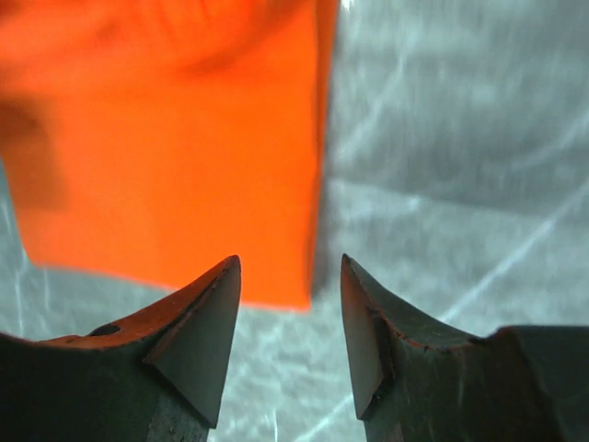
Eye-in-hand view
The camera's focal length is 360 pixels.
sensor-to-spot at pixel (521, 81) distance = 14.6cm
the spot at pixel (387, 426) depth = 7.4cm
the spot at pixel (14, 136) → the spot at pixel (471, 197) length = 25.3cm
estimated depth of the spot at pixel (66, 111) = 19.2cm
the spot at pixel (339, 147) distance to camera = 17.9cm
